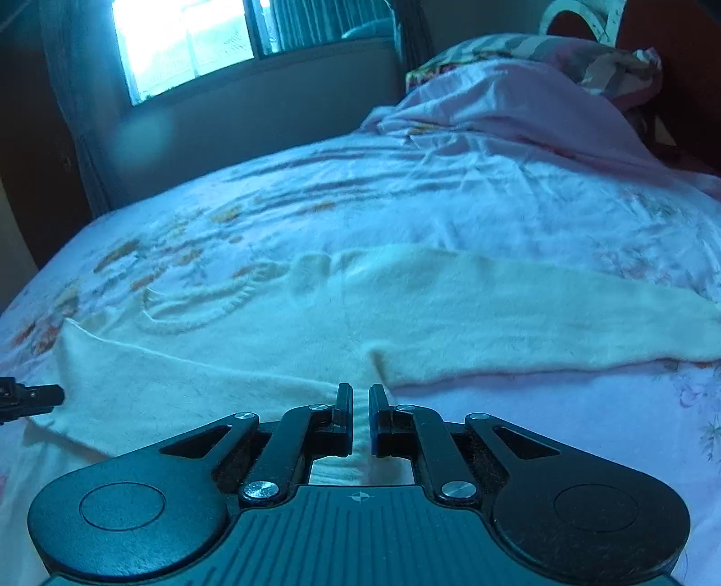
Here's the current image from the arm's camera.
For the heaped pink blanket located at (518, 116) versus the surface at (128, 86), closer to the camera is the heaped pink blanket located at (518, 116).
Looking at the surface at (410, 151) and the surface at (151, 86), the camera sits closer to the surface at (410, 151).
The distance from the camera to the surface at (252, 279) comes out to 33 centimeters.
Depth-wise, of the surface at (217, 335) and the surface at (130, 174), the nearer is the surface at (217, 335).
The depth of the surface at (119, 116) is 132 centimeters.
